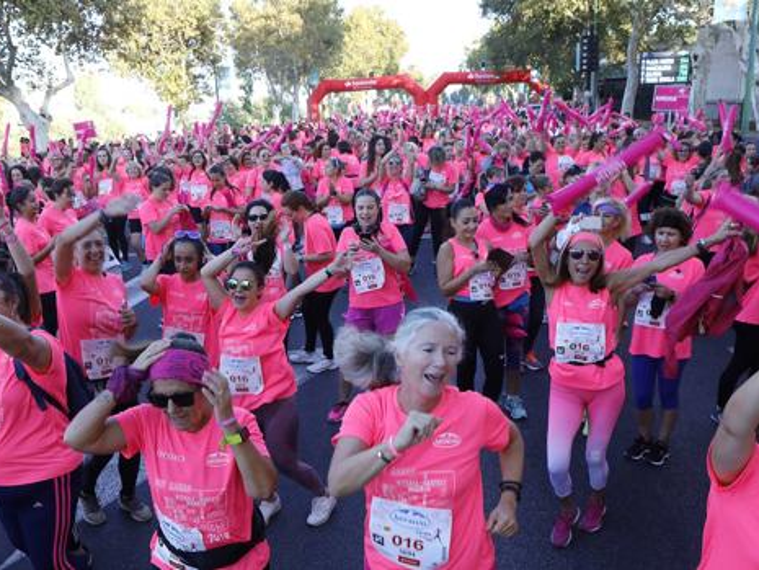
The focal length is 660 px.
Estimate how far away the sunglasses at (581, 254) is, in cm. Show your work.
Edge pixels: (568, 254), (602, 255)
Actual size ~ 18.4 cm
Size in the image = sqrt((602 - 568)**2 + (255 - 254)**2) = 34 px
Depth = focal length * actual size / size in the image = 660 * 18.4 / 34 = 357.2 cm
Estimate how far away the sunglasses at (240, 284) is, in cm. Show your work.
Edge pixels: (224, 284), (252, 284)
Actual size ~ 16.3 cm
Size in the image = 252 - 224 = 28 px
Depth = focal length * actual size / size in the image = 660 * 16.3 / 28 = 384.2 cm
